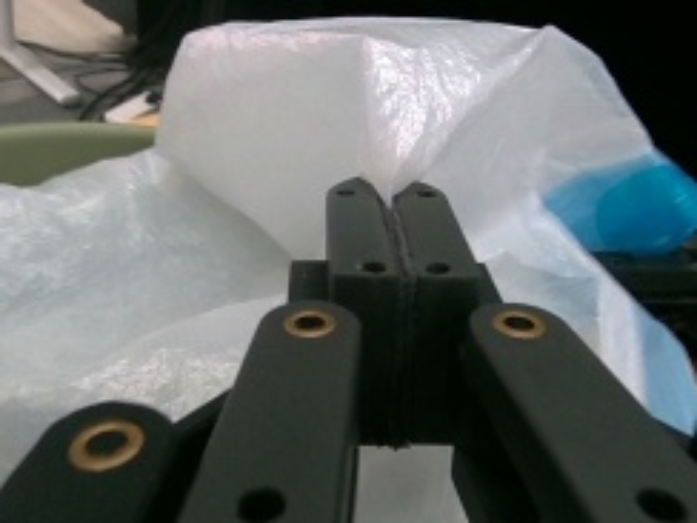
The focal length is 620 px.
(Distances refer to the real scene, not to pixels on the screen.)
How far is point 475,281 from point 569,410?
2.8cm

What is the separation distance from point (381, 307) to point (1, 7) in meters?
2.08

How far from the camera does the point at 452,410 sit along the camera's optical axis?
0.293ft

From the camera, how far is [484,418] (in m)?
0.08

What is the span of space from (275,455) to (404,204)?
0.06 m

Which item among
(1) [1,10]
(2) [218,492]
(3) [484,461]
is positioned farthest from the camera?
(1) [1,10]

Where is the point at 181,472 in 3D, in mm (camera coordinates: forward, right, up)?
(62, -17, -21)

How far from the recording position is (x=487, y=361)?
0.233 ft

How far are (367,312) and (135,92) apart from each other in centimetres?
191.6

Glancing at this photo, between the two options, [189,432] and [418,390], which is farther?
[418,390]

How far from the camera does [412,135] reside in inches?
5.26

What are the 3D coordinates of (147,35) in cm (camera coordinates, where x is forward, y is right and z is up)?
(179.7, -59.1, 66.4)

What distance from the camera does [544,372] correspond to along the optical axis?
0.07 m

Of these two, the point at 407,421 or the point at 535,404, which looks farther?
the point at 407,421

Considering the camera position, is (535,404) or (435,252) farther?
(435,252)

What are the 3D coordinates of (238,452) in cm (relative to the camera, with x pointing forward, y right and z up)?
(5.7, -1.0, -1.8)

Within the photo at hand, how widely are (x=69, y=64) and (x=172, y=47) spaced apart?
373mm

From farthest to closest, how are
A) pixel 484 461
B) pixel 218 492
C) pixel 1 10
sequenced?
1. pixel 1 10
2. pixel 484 461
3. pixel 218 492

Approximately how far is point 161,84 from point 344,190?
6.200ft

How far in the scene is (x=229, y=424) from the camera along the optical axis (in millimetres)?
61

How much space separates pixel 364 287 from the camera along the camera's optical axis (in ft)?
0.28

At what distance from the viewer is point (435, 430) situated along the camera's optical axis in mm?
92

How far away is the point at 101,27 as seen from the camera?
84.60 inches
